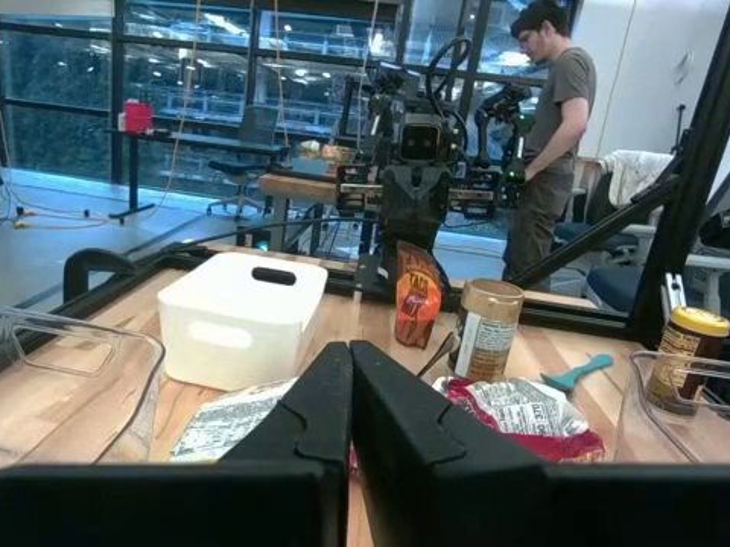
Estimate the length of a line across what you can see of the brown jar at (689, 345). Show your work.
True size ~ 11.2 cm
Edges: (663, 407), (705, 310)
Size in pixels = sqrt((705 - 663)**2 + (407 - 310)**2) = 106 px
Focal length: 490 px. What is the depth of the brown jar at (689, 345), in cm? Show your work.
Depth = focal length * true size / size in pixels = 490 * 11.2 / 106 = 51.8 cm
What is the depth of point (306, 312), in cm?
51.7
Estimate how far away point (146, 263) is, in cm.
73.9
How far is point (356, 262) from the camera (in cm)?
83.3
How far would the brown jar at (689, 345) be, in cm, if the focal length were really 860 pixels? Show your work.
Depth = focal length * true size / size in pixels = 860 * 11.2 / 106 = 90.9 cm
